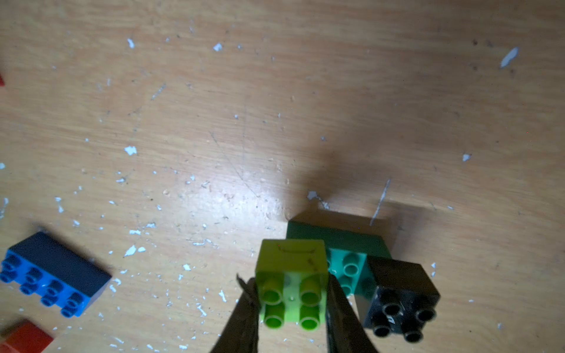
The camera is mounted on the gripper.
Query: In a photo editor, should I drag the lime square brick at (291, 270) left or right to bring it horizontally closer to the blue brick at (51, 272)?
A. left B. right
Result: A
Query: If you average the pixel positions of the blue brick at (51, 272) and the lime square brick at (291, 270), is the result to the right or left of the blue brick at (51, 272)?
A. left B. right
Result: B
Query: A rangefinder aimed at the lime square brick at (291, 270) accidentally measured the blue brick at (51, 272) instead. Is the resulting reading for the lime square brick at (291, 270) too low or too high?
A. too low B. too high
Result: B
